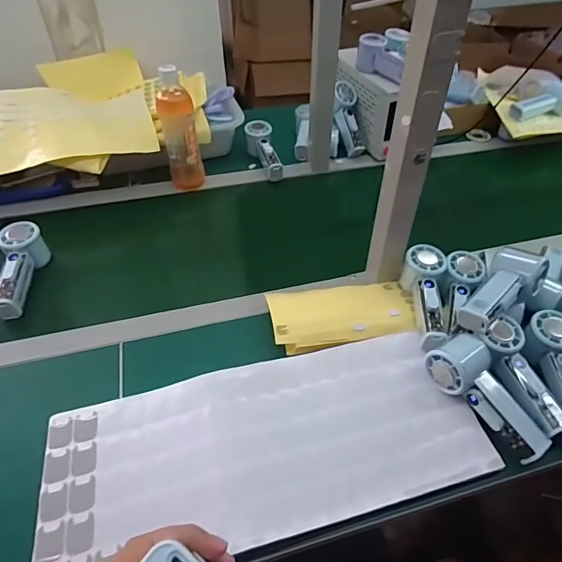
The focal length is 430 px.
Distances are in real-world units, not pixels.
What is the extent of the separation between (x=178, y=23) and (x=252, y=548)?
1038 millimetres

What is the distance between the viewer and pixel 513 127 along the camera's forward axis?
87.8 centimetres

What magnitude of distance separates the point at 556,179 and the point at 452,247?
0.339m

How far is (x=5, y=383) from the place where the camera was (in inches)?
22.93

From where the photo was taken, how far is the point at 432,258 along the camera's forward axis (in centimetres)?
60.0

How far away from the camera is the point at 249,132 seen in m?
0.881

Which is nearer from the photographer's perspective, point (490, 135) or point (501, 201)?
point (490, 135)

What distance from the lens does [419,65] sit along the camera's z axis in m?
0.429

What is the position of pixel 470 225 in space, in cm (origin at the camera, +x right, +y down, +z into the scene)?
(53.2, -15.6, 116.9)

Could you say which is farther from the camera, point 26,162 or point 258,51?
point 258,51

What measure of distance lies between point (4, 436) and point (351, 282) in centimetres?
51.4

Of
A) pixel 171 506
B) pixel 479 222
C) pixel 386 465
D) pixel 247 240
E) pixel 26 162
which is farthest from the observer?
pixel 479 222

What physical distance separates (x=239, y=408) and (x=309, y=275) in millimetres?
597

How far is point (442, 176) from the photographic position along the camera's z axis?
115.7 centimetres

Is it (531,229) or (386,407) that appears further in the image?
(531,229)

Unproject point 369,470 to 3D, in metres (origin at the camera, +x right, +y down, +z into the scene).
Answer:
(0.098, 0.209, 0.469)

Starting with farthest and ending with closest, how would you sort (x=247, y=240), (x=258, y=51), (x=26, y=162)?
(x=258, y=51) > (x=247, y=240) > (x=26, y=162)

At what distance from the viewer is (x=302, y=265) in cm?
104.8

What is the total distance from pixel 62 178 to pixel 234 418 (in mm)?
598

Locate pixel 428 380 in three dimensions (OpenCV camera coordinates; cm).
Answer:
(18.5, 12.5, 52.7)

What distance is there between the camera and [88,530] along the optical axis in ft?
1.376

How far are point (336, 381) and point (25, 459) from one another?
0.416m

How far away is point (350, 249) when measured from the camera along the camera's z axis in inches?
39.55
